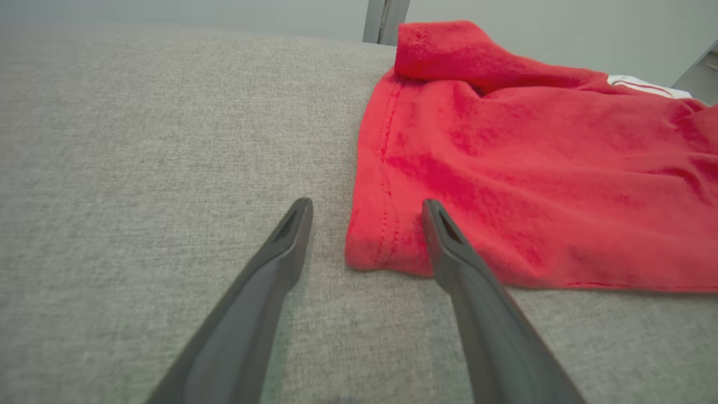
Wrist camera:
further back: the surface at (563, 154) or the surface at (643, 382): The surface at (563, 154)
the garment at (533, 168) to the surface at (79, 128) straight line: 228 millimeters
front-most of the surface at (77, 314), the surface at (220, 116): The surface at (77, 314)
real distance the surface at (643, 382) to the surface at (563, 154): 120 millimeters
